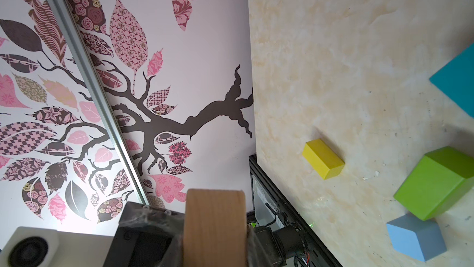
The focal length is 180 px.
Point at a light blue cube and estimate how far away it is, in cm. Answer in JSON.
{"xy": [416, 237], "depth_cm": 19.2}
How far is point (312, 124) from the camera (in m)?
0.344
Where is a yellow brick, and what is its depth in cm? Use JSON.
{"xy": [324, 160], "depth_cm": 30.1}
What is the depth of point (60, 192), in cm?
61.5
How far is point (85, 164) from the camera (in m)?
0.599
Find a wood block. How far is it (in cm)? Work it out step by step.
Pixel: (215, 225)
Opposite edges: (183, 242), (246, 244)
Size in pixels = √((246 - 183)² + (244 - 242)²) = 63 px
Real size ≈ 2.9 cm
Depth = focal length · real size / size in pixels = 180 · 2.9 / 63 = 8.3 cm
